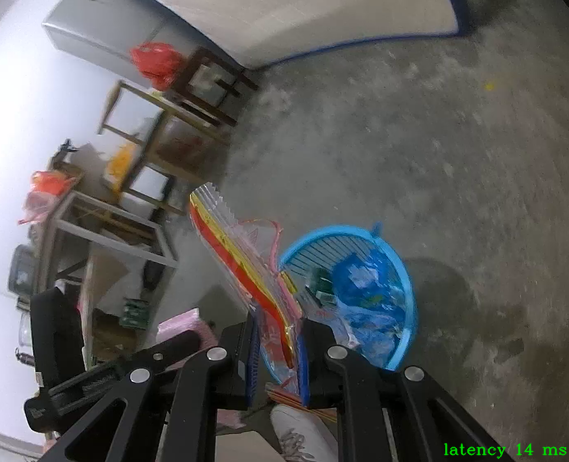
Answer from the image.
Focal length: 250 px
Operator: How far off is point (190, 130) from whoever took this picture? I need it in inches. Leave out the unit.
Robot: 52.1
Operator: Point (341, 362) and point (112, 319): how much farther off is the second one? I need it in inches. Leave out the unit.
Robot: 48.2
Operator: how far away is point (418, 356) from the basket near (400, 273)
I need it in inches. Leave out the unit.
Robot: 9.0
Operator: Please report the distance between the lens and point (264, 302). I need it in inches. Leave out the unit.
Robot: 4.3
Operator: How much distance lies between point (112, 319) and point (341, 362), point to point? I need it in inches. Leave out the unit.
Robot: 69.2
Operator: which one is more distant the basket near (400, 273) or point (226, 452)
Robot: point (226, 452)
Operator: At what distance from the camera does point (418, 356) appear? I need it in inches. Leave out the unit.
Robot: 13.9
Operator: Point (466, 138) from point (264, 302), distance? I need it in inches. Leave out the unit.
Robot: 21.7
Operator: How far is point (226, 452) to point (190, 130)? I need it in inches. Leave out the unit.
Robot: 58.6
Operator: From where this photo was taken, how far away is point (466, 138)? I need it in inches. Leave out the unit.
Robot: 16.1
